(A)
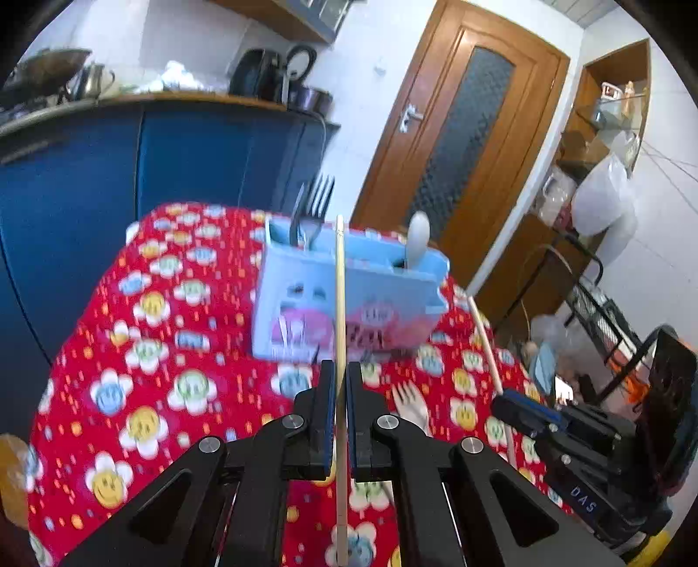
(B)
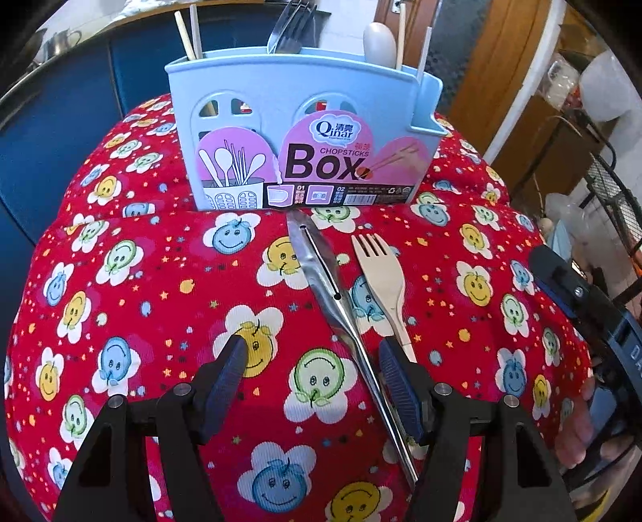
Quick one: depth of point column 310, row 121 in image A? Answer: approximately 108.9 cm
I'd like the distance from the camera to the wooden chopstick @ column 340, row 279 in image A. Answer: approximately 14.9 cm
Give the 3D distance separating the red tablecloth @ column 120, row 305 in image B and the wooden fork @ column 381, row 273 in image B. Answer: approximately 16.6 cm
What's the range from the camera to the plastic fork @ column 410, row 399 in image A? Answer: approximately 23.3 cm
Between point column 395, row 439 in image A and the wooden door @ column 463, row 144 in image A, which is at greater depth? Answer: the wooden door @ column 463, row 144 in image A
